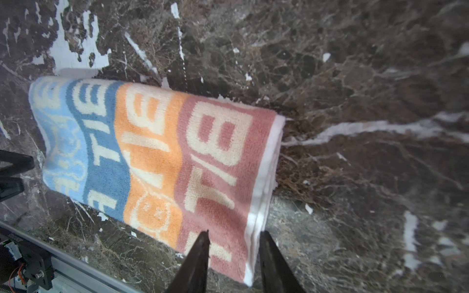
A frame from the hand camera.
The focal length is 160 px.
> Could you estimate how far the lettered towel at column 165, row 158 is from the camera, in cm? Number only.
13.5
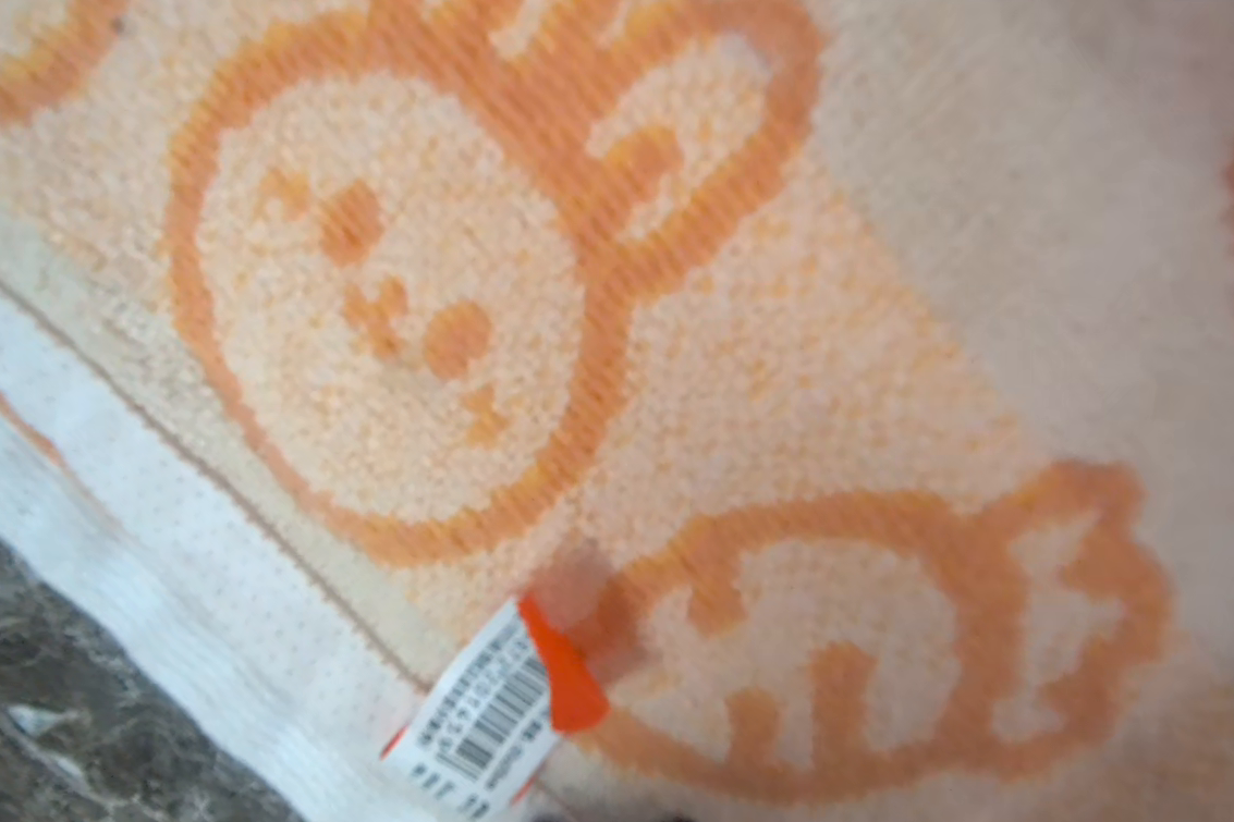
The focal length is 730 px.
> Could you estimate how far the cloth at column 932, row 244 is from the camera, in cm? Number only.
6.4
